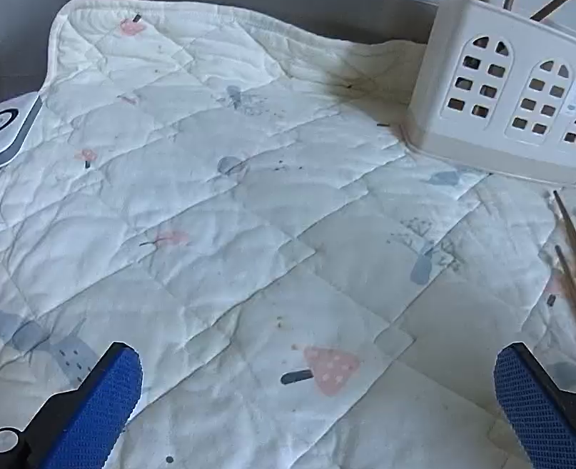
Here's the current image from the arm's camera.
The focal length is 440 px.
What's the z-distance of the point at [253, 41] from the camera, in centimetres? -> 39.7
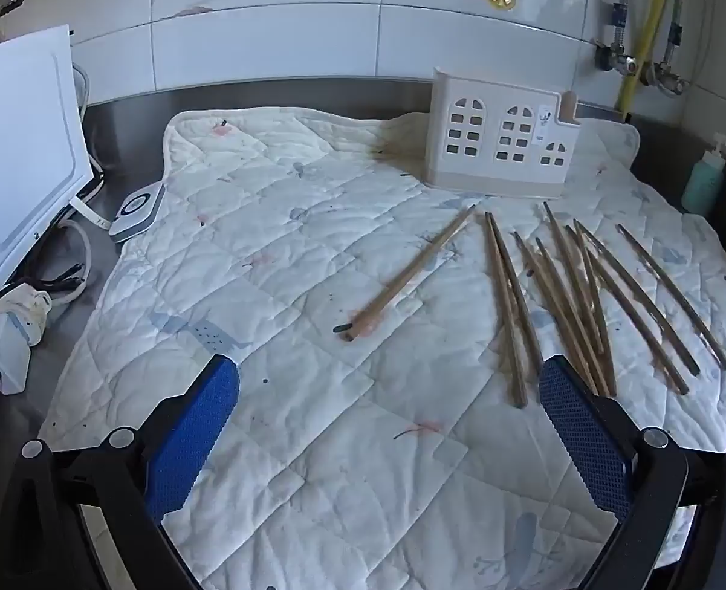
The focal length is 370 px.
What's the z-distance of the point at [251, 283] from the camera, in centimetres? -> 29.8
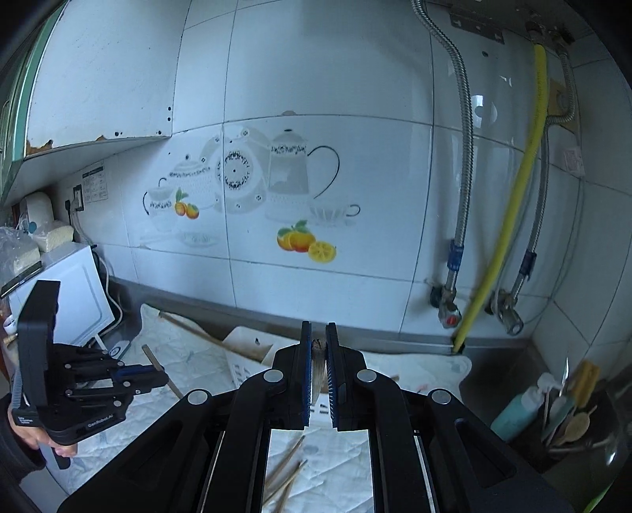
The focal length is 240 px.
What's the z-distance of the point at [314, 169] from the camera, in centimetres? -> 34.4
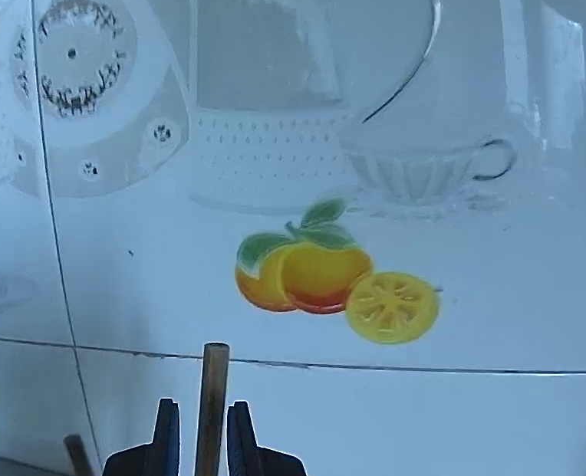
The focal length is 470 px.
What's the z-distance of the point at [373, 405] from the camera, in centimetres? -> 24.0
